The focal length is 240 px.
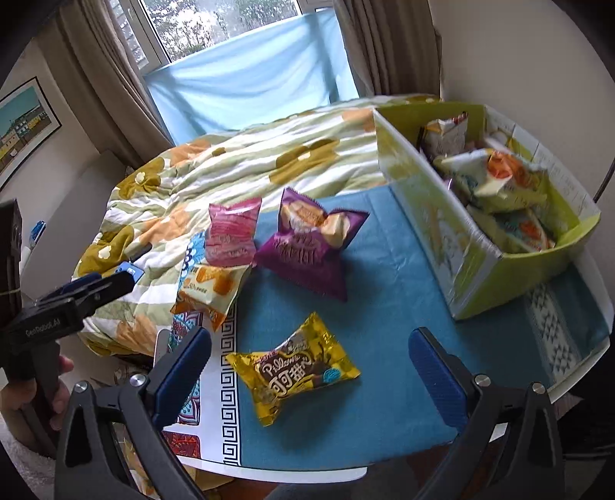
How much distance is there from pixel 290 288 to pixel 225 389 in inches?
6.22

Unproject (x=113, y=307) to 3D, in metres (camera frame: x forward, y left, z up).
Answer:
(0.602, 0.681, -0.155)

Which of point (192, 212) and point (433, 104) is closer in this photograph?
point (433, 104)

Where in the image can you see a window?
[231,39]

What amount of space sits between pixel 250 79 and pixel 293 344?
4.657ft

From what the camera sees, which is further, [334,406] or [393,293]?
[393,293]

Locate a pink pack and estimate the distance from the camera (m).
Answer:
(231, 233), 0.313 m

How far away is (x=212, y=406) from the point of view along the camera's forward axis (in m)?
0.238

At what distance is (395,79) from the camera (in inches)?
38.32

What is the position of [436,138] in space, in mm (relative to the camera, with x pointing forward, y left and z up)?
(252, -174, 169)

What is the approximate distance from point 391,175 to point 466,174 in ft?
0.422

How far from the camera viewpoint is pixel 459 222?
15.5cm

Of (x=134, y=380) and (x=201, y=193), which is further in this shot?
(x=201, y=193)

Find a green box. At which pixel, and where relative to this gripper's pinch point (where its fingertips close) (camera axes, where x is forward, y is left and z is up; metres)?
(454, 239), offset (0.043, -0.123, 0.057)

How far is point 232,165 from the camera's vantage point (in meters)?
0.843

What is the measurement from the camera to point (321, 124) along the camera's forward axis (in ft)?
2.744

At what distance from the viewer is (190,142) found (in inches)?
40.81

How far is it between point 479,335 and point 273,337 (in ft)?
0.798

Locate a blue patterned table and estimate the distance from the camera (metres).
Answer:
(384, 308), 0.257 metres

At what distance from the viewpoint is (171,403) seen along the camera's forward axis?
0.064m

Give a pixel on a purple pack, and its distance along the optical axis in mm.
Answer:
[311, 250], 249 mm

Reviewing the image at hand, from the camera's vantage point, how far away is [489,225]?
0.200m

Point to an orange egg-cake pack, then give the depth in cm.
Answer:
[210, 287], 27.1 cm
